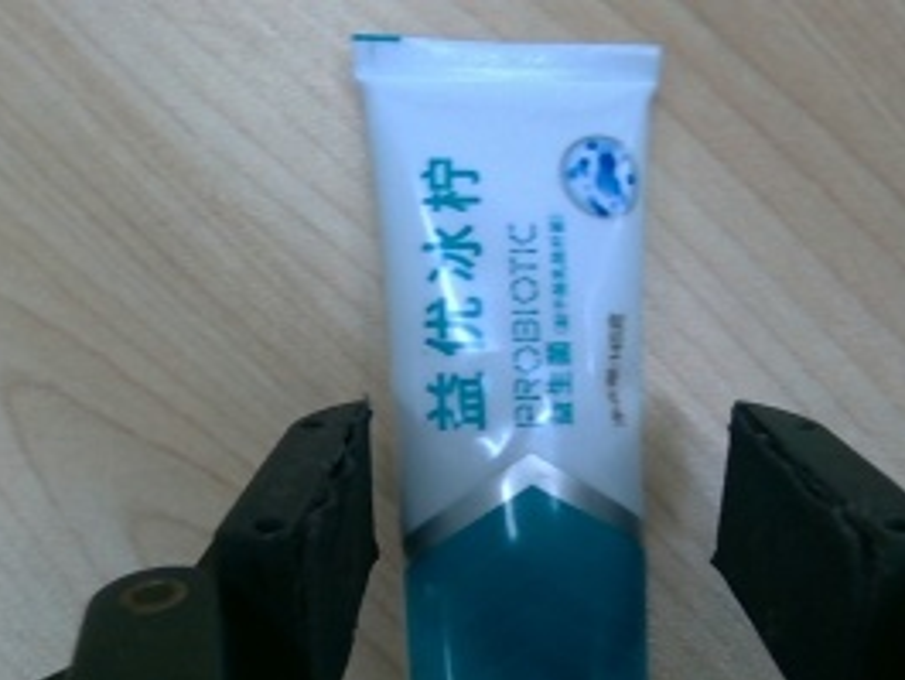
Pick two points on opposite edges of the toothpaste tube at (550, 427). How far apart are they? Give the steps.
Actual span ≈ 3.5 cm
Endpoints: (397, 427), (640, 427)
Span in the image = 640 - 397 = 243 px
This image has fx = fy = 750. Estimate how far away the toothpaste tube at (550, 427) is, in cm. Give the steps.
Depth = focal length · actual span / span in the image = 750 · 3.5 / 243 = 10.8 cm
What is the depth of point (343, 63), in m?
0.118
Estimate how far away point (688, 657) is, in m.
0.123
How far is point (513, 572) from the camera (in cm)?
10.0
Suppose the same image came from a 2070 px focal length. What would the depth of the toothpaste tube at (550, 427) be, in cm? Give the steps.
Depth = focal length · actual span / span in the image = 2070 · 3.5 / 243 = 29.8 cm
